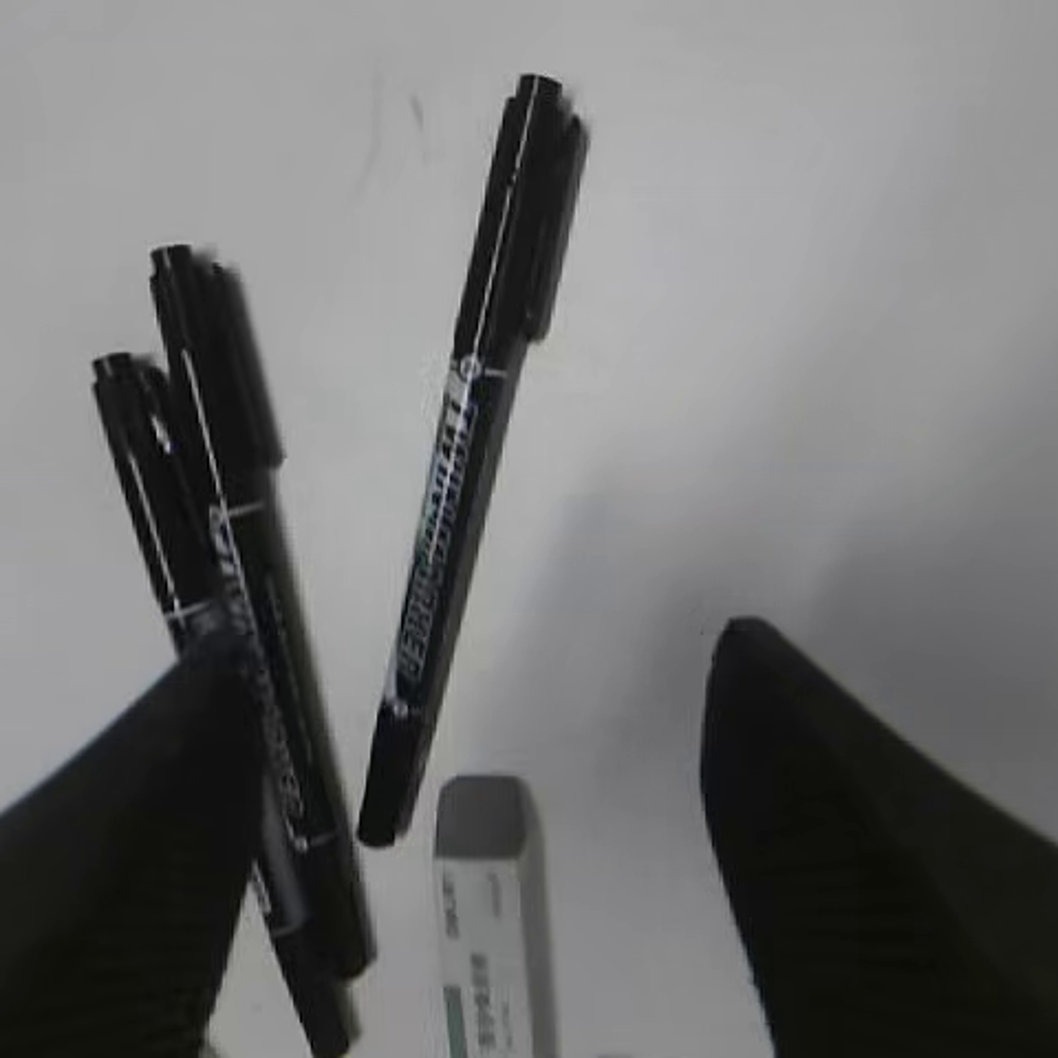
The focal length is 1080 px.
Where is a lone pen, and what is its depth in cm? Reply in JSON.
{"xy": [459, 457], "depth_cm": 18.4}
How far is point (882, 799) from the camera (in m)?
0.083
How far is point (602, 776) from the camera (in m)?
0.191
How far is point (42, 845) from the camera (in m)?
0.077
